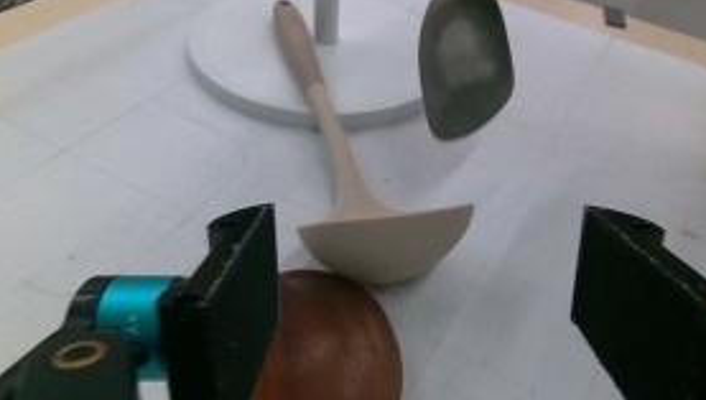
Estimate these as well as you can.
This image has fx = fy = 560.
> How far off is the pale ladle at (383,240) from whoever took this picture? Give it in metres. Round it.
About 0.24 metres.
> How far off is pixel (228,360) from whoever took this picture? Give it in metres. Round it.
About 0.08 metres.
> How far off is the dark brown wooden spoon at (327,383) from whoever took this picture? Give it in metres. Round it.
About 0.24 metres.
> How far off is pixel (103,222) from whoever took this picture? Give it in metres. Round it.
About 0.30 metres.
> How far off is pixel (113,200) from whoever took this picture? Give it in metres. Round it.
About 0.32 metres.
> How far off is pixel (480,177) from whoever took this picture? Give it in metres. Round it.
About 0.35 metres.
